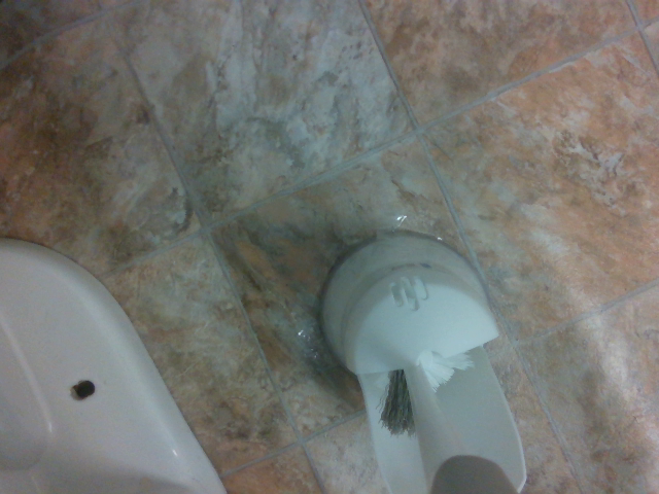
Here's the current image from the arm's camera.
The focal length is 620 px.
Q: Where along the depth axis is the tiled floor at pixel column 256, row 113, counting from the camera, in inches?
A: 20.6 inches
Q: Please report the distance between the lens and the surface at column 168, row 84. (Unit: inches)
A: 20.7 inches
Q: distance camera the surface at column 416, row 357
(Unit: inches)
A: 13.5 inches
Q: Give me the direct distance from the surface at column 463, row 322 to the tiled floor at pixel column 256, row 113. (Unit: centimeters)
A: 26.8 centimeters
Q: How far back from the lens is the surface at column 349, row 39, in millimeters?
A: 516 millimeters
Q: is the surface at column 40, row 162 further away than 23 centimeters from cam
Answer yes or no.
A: Yes
